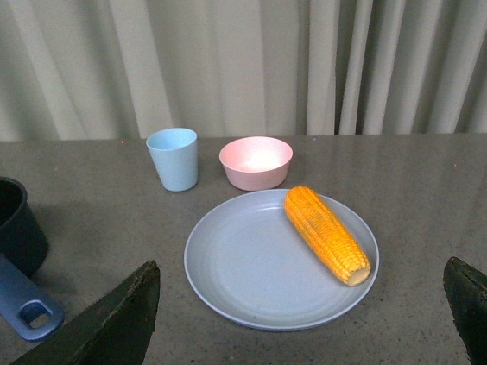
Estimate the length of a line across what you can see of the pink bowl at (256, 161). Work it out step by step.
Real size ≈ 10.9 cm
Edge pixels: (224, 167), (291, 159)
Size in the image = √((291 - 224)² + (167 - 159)²) = 67 px
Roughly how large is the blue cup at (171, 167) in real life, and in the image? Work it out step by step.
Real size ≈ 10.3 cm
Edge pixels: (171, 129), (171, 191)
Size in the image = 191 - 129 = 62 px
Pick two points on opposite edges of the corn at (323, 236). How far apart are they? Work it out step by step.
Real size ≈ 4.7 cm
Edge pixels: (310, 248), (341, 223)
Size in the image = √((341 - 310)² + (248 - 223)²) = 40 px
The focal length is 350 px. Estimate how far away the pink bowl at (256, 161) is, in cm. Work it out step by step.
Distance from the camera = focal length · real size / size in the image = 350 · 10.9 / 67 = 56.9 cm
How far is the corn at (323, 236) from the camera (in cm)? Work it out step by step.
Distance from the camera = focal length · real size / size in the image = 350 · 4.7 / 40 = 41.1 cm
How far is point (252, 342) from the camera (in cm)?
33.2
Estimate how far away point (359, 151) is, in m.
0.67
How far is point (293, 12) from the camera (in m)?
0.61
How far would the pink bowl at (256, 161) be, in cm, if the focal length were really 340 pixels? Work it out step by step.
Distance from the camera = focal length · real size / size in the image = 340 · 10.9 / 67 = 55.3 cm
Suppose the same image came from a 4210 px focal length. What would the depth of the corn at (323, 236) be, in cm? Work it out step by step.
Distance from the camera = focal length · real size / size in the image = 4210 · 4.7 / 40 = 494.7 cm
